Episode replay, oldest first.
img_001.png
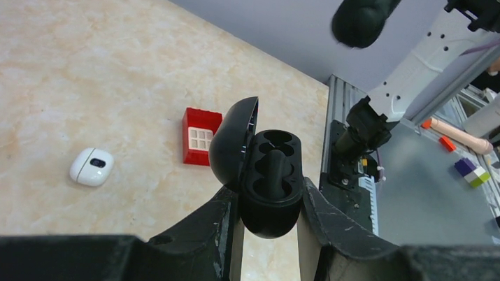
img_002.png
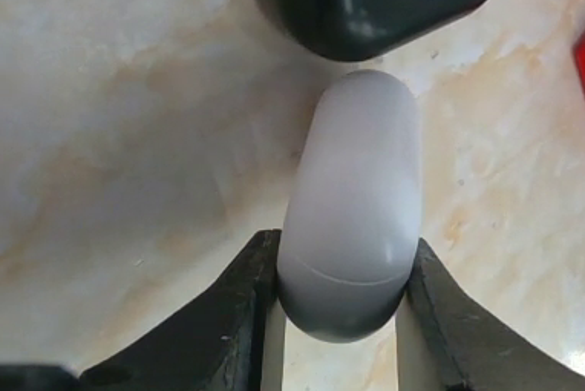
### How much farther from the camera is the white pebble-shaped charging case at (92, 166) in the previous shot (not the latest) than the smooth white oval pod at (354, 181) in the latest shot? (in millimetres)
279mm

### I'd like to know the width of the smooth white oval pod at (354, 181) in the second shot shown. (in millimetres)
23mm

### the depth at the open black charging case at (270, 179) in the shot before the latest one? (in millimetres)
112mm

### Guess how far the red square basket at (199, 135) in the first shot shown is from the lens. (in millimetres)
535mm

